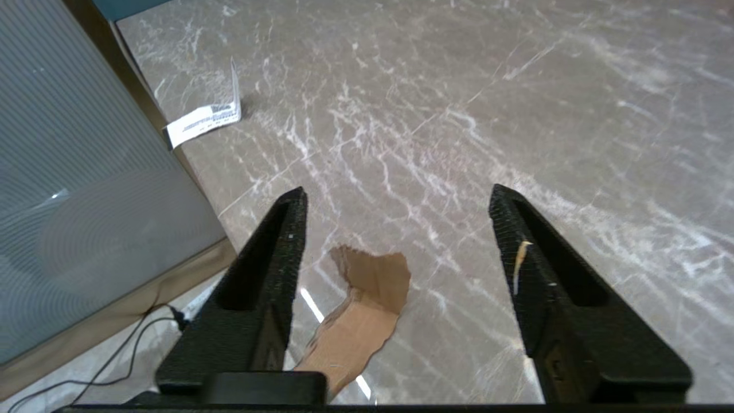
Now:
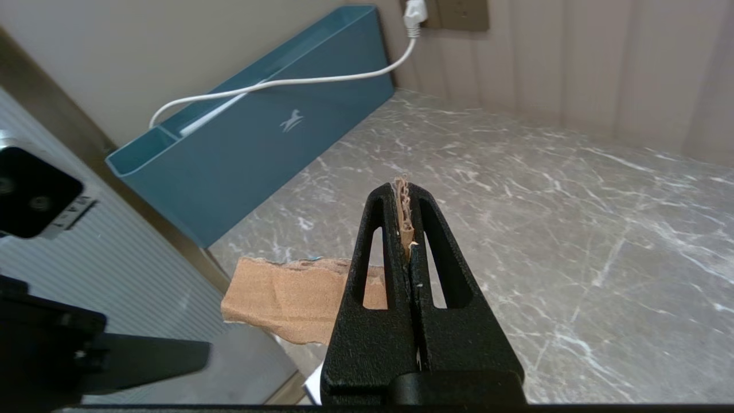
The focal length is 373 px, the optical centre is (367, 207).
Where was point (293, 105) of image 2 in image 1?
out of view
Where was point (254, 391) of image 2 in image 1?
[175, 244]
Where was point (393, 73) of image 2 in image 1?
out of view
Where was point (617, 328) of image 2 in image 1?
[512, 114]
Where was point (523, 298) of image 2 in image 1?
[426, 84]
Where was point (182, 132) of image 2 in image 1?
out of view
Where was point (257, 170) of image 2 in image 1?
out of view
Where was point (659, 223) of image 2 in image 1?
[596, 43]
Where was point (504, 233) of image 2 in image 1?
[432, 36]
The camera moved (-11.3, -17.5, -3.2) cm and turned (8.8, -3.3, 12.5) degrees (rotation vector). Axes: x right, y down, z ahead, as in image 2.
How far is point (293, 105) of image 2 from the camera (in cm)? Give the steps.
Same point in image 1: out of view, so can't triangulate
Estimated depth: about 65.2 cm
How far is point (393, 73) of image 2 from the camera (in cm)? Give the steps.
Same point in image 1: out of view, so can't triangulate
Estimated depth: about 80.6 cm
